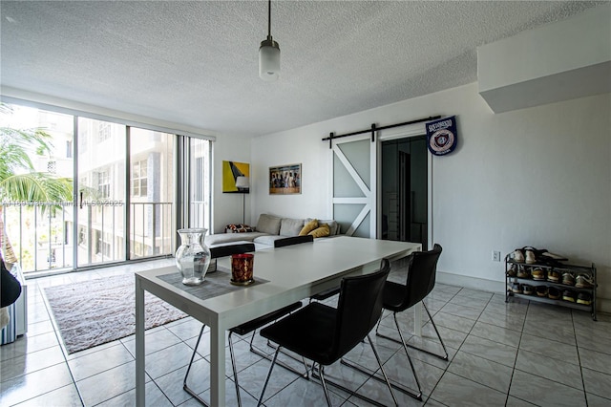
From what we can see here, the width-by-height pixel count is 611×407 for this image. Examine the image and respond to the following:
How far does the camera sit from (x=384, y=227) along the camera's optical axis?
15.3 ft

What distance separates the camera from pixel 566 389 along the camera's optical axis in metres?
1.61

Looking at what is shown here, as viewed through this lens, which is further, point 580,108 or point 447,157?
point 447,157

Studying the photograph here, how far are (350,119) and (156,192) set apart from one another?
3.87 meters

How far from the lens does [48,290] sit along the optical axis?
3.28 m

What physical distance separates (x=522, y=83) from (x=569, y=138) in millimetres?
995

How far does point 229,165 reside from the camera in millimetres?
5891

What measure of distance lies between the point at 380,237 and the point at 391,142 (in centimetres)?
155

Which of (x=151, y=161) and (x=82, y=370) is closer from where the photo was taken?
(x=82, y=370)

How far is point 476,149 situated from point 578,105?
951mm

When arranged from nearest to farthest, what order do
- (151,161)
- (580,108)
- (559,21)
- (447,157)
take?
1. (559,21)
2. (580,108)
3. (447,157)
4. (151,161)

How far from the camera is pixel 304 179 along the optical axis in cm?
534

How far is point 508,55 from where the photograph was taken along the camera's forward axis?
7.99 feet

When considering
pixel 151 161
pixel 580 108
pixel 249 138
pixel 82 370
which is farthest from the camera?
pixel 249 138

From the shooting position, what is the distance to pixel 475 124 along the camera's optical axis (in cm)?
340

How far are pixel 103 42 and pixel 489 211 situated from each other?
441cm

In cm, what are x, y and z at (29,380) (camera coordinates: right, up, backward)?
(-171, -109, -170)

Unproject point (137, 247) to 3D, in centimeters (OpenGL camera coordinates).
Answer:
(-312, -83, -511)

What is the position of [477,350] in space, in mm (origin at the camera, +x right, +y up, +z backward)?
(1278, -1087, -2037)

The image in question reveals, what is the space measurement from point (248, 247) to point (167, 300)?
784 millimetres

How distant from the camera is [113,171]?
4660 millimetres

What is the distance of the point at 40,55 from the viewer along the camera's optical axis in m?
2.69

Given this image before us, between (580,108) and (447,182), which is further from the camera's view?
(447,182)
